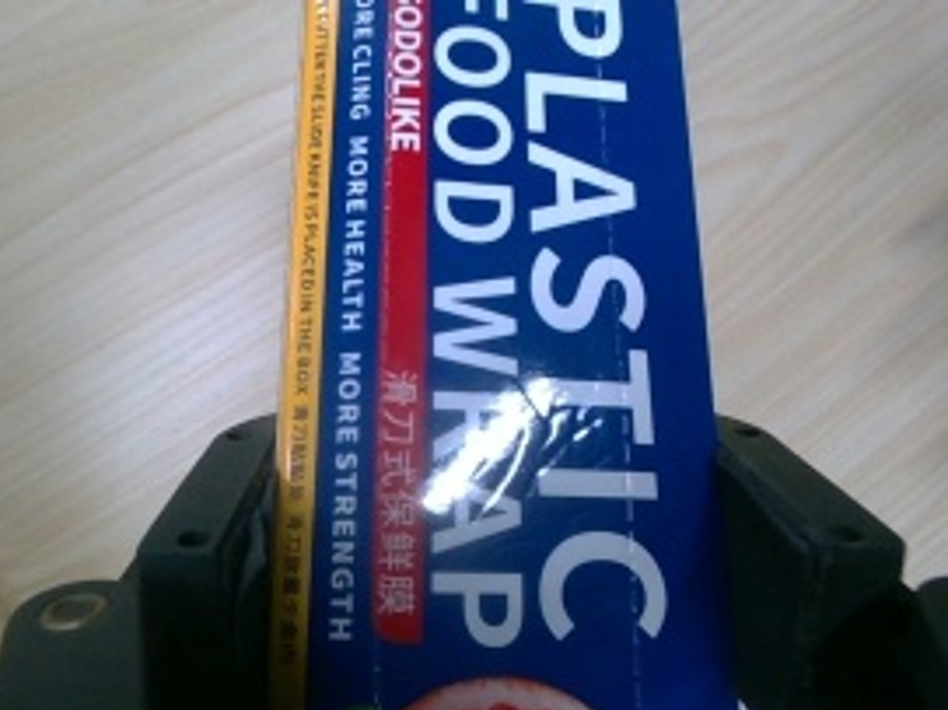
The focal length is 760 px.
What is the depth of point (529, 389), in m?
0.093
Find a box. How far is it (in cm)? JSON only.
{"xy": [501, 704], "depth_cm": 8.1}
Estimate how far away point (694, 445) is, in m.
0.094
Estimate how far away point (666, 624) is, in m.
0.086
